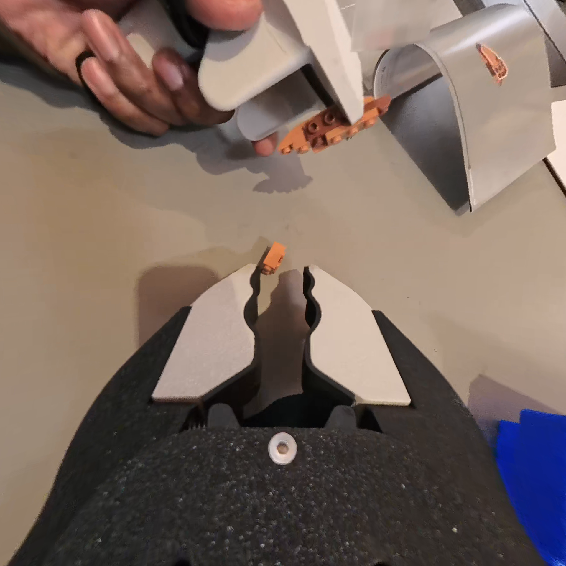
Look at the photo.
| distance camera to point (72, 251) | 13.9 centimetres |
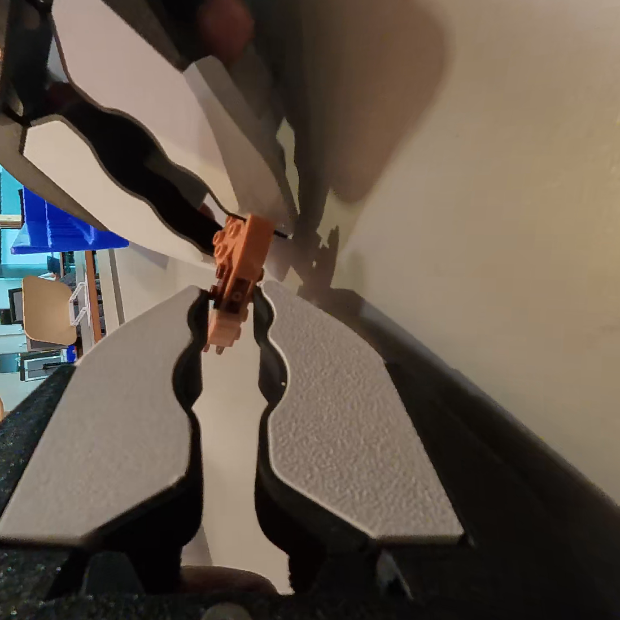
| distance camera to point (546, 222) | 8.7 centimetres |
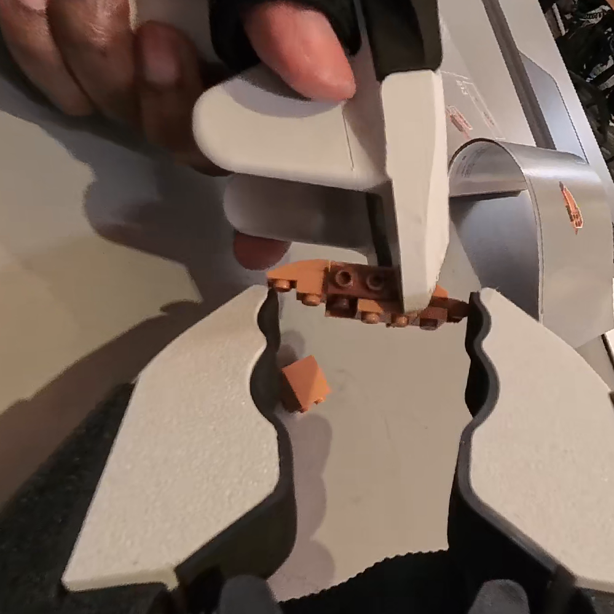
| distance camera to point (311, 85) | 11.6 centimetres |
